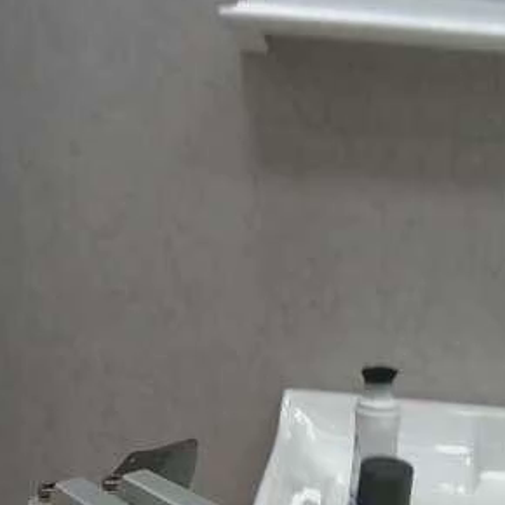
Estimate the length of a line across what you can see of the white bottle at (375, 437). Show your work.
Real size ≈ 3.4 cm
Edges: (356, 436), (398, 439)
Size in pixels = sqrt((398 - 356)^2 + (439 - 436)^2) = 42 px
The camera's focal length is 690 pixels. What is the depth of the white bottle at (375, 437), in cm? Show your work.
Depth = focal length * real size / size in pixels = 690 * 3.4 / 42 = 55.9 cm
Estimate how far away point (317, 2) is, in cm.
62.9
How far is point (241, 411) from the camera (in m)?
0.779
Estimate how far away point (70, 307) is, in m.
0.769
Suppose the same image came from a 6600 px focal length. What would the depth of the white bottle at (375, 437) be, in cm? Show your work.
Depth = focal length * real size / size in pixels = 6600 * 3.4 / 42 = 534.3 cm
